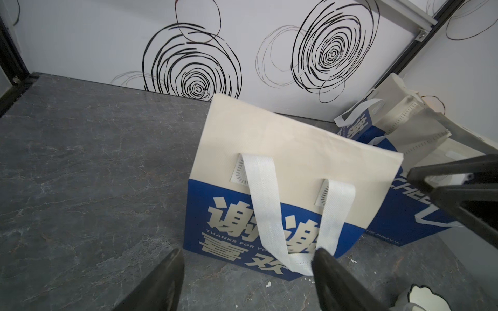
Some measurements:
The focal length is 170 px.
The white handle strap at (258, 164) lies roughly 0.07 m from the fingertips.
